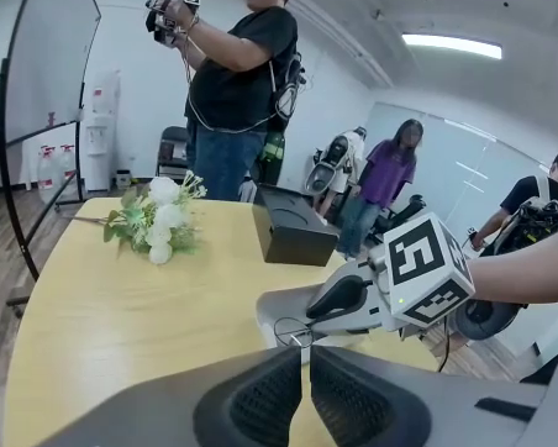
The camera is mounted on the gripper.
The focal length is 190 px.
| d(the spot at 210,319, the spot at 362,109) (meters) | 4.97 |
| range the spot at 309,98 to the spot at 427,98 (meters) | 2.36 |
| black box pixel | 293,229 |
